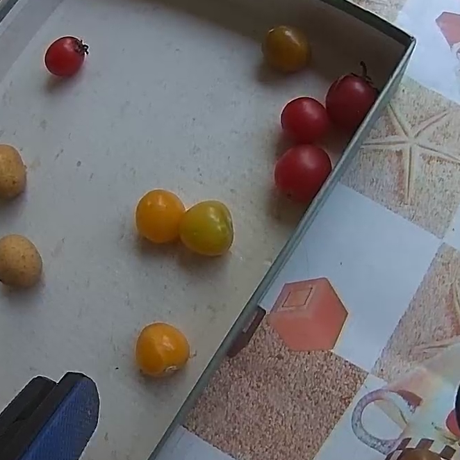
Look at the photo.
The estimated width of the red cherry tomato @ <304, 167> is 19mm.
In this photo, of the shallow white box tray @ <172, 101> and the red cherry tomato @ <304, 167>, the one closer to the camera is the red cherry tomato.
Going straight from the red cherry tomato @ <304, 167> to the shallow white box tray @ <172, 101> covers 76mm.
